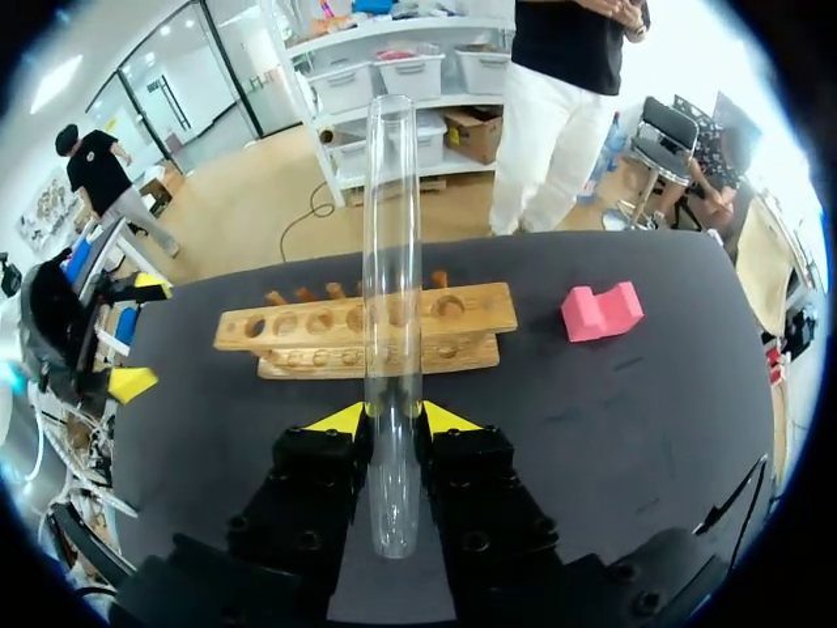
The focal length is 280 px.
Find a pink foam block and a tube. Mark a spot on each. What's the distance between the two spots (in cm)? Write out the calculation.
Pink foam block: at (603, 314), depth: about 22.6 cm
Tube: at (390, 212), depth: about 10.0 cm
Offset across the image: about 21.4 cm
Depth offset = 22.6 - 10.0 = 12.6 cm
Total distance = sqrt(offset across the image^2 + depth offset^2) = sqrt(21.4^2 + 12.6^2) = 24.8 cm
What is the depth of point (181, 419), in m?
0.249
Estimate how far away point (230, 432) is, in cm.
23.8
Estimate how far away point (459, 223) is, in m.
1.372
